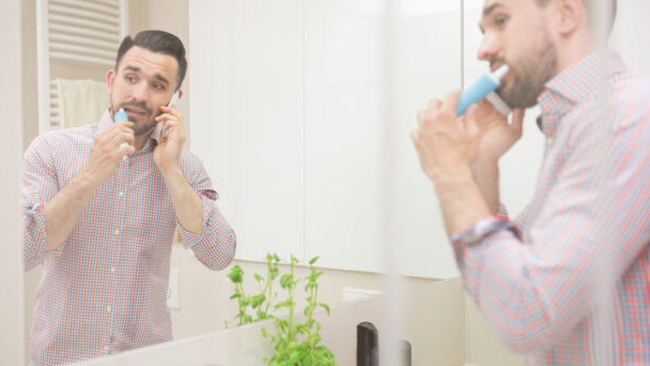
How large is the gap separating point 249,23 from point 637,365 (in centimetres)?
81

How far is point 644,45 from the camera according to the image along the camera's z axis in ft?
2.84

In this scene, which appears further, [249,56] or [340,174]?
[340,174]

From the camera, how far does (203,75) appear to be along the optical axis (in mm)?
952

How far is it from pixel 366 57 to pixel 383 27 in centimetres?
21

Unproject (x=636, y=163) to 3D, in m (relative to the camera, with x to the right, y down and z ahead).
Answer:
(0.37, -0.02, 0.67)

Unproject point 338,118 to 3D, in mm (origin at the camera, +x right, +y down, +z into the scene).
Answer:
(29, -140, 1230)

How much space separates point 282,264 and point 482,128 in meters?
0.51

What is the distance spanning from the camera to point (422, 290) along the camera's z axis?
0.94 m

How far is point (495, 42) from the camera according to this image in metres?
0.78

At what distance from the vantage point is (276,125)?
1.10 meters

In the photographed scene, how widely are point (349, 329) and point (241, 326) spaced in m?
0.30

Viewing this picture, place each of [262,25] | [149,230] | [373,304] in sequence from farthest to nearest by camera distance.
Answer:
[373,304]
[262,25]
[149,230]

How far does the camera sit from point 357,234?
124 cm

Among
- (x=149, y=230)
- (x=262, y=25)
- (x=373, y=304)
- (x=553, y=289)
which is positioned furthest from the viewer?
(x=373, y=304)

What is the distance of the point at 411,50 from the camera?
954mm

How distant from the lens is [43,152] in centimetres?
78

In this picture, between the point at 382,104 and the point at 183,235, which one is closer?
the point at 183,235

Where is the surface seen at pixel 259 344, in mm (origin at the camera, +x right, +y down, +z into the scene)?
(-125, 305, 1086)

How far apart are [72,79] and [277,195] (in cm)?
44

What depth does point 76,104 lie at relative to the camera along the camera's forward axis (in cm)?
80

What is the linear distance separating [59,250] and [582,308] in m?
0.70

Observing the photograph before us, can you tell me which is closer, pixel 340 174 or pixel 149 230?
pixel 149 230
